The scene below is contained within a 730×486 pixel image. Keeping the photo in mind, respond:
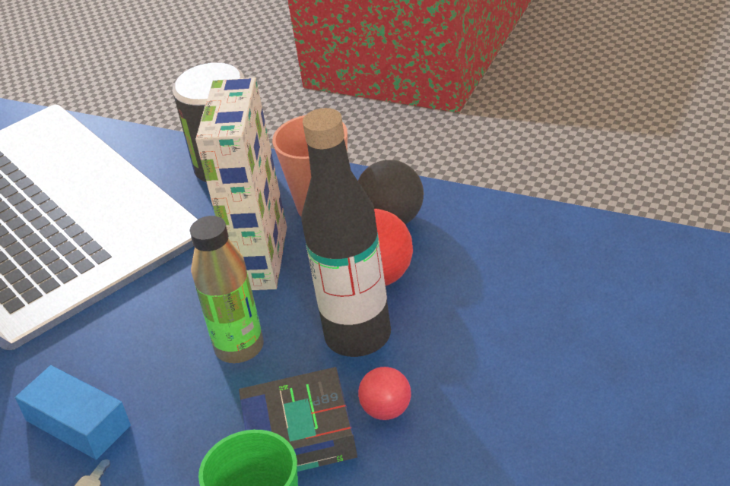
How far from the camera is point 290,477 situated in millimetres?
794

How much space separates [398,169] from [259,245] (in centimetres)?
15.4

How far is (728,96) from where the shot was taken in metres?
2.376

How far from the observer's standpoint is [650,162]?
7.346 ft

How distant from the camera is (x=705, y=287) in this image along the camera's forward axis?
1006mm

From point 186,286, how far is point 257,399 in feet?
0.652

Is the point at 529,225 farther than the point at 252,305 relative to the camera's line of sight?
Yes

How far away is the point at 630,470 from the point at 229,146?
0.418 m

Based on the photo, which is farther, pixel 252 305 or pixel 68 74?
pixel 68 74

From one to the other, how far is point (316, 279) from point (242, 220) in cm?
10.8

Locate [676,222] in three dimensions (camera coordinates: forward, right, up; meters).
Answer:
(2.097, 0.574, 0.039)

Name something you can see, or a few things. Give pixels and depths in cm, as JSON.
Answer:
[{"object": "ball", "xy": [384, 393], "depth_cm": 90.4}]

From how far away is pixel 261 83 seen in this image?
2616 mm

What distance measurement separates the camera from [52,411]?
36.93 inches

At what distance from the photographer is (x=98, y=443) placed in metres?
0.930

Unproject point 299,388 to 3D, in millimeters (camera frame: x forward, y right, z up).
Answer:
(930, -53, -119)

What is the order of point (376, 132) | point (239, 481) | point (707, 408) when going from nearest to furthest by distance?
point (239, 481) → point (707, 408) → point (376, 132)

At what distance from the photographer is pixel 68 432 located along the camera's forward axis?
0.933 metres
